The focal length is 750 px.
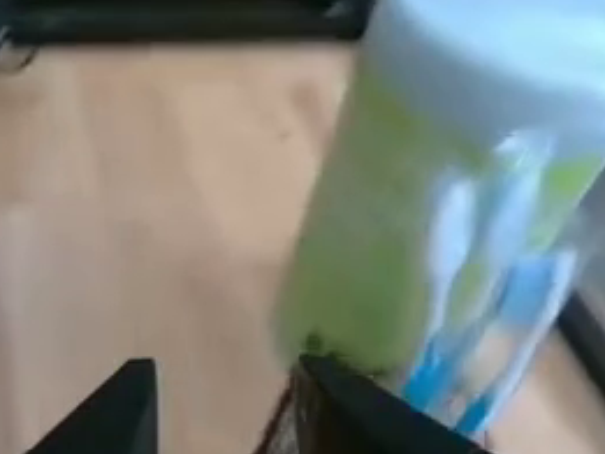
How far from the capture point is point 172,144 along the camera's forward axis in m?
0.523

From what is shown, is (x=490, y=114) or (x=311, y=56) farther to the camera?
(x=311, y=56)

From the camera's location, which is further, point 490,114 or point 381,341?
point 381,341

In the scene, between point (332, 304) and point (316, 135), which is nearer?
point (332, 304)

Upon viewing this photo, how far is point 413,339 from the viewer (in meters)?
0.272

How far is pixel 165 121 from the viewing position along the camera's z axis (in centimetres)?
53.9

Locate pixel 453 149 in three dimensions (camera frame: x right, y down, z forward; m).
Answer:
(0.052, -0.027, 0.284)

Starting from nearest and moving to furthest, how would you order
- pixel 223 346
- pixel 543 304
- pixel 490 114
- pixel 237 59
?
pixel 543 304 < pixel 490 114 < pixel 223 346 < pixel 237 59

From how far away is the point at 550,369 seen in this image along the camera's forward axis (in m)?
0.461

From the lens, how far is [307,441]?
0.320 feet

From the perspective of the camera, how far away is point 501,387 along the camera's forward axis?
27.1 cm

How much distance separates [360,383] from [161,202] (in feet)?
1.308

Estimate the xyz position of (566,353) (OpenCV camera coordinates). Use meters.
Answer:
(0.152, 0.075, 0.472)

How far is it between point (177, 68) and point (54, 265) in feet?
0.744

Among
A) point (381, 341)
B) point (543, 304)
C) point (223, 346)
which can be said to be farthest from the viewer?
point (223, 346)

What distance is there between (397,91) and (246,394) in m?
0.187

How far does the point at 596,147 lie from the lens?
11.20 inches

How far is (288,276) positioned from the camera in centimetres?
40.1

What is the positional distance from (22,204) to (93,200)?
46 millimetres

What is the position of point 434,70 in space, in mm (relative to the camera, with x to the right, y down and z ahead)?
(44, -54, 273)

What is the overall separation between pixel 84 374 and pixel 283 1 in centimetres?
41.0

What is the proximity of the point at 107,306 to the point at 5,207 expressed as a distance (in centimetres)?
9.9

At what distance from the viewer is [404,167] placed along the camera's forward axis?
0.298 meters
